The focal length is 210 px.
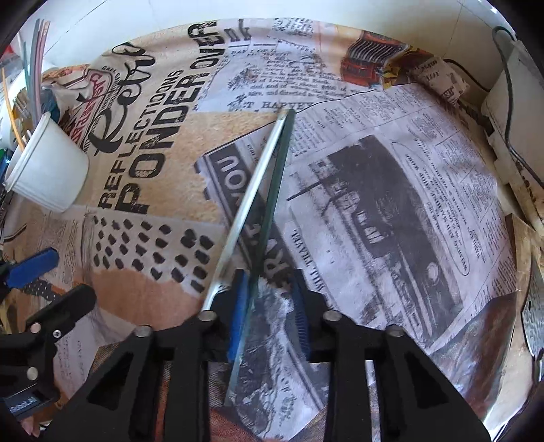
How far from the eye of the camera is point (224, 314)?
0.266 ft

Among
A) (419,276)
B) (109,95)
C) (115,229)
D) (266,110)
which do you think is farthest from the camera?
(109,95)

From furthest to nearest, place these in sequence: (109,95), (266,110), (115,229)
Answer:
(109,95) > (266,110) > (115,229)

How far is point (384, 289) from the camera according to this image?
0.12m

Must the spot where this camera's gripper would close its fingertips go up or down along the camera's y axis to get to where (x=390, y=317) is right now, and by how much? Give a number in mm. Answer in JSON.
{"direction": "down", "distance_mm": 24}

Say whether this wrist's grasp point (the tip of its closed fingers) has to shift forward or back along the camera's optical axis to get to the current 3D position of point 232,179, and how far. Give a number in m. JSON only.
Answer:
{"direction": "forward", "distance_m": 0.020}

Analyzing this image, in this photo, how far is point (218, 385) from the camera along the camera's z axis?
0.10m

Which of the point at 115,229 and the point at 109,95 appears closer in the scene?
the point at 115,229

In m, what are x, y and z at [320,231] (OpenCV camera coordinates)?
(0.035, 0.004, 0.132)

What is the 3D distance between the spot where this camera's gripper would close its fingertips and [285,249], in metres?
0.02

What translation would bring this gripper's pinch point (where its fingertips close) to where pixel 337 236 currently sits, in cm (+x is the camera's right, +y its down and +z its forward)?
(4.5, -2.9, 0.0)

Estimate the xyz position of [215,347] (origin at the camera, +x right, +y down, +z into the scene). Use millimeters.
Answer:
(-18, 45, 66)

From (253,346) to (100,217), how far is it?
17.0 cm

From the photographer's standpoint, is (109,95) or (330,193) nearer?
(330,193)

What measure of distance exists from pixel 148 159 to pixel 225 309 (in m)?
0.15

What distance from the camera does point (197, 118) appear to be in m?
0.17

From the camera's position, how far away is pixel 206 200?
146 millimetres

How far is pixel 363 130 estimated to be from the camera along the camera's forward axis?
15.6cm

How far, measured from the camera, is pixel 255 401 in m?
0.10

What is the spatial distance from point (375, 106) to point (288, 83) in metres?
0.09

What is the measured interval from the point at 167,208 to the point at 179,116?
103mm

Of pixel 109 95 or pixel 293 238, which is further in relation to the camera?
pixel 109 95

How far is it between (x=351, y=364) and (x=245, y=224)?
0.10 m

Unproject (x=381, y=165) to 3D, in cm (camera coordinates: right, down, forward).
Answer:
(9.1, -4.7, 14.3)

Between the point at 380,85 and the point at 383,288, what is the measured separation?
0.738 ft

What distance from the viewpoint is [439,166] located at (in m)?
0.14

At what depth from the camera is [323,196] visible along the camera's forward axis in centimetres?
13.8
